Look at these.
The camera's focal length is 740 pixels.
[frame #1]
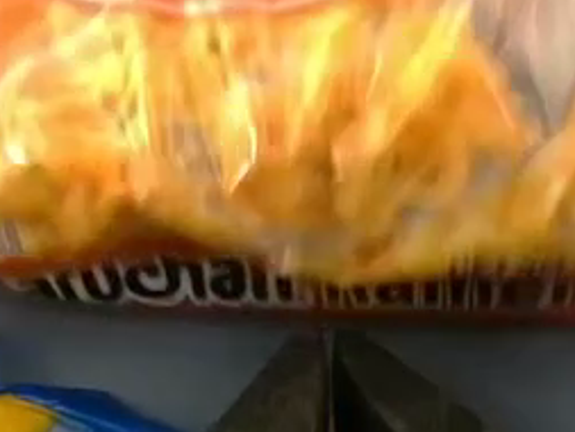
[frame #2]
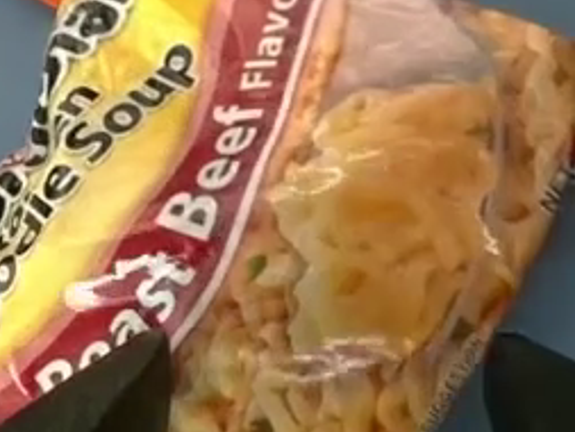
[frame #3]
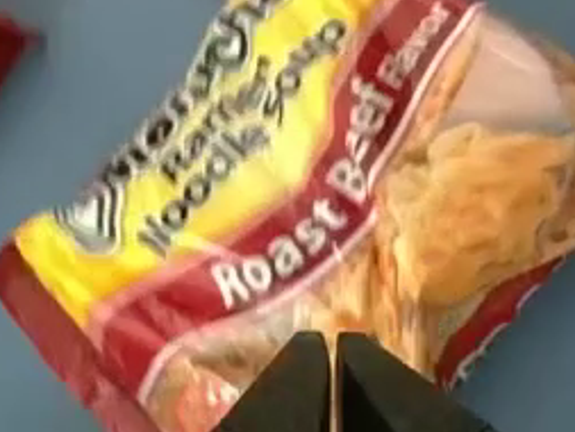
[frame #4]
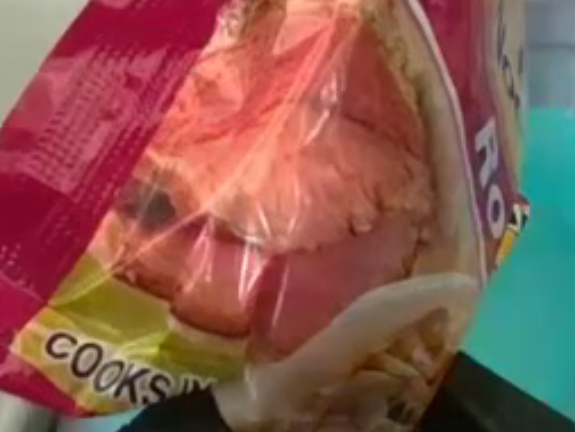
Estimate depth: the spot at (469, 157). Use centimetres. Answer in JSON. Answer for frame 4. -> {"value_cm": 8.1}
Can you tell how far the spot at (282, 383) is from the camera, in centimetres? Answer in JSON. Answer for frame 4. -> {"value_cm": 7.1}
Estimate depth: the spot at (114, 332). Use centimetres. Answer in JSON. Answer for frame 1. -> {"value_cm": 12.2}
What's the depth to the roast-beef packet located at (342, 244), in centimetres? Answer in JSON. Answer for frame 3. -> {"value_cm": 14.7}
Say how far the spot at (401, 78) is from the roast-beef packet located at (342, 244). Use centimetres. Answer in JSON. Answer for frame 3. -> {"value_cm": 3.7}
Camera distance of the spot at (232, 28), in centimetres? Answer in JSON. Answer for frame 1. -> {"value_cm": 9.5}
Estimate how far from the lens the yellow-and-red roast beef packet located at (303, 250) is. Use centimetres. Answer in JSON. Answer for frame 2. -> {"value_cm": 10.5}
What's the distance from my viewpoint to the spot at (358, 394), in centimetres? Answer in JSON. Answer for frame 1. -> {"value_cm": 8.6}
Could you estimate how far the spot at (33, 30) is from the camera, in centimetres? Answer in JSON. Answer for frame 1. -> {"value_cm": 10.2}
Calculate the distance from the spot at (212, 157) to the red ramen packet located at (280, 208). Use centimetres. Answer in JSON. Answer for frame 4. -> {"value_cm": 0.8}
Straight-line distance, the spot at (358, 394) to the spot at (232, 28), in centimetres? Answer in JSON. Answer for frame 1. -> {"value_cm": 4.8}
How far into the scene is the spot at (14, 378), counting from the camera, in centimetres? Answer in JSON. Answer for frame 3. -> {"value_cm": 20.3}
